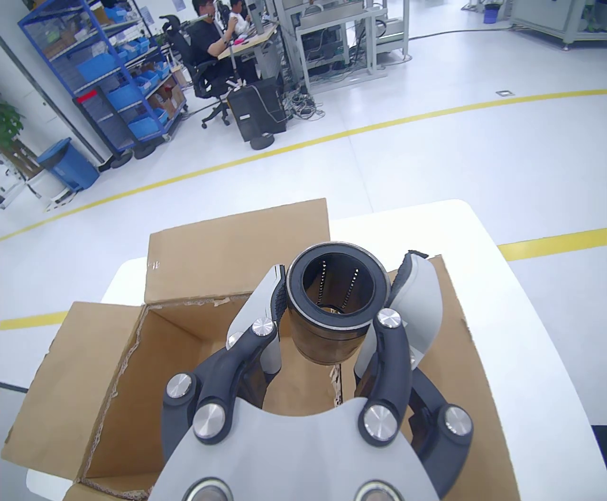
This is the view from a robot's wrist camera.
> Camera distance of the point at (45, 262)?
approx. 6.9 feet
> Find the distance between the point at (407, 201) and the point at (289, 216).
approx. 4.2 feet
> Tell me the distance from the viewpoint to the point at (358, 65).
approx. 10.3 feet
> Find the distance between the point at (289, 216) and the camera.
approx. 1.1 feet
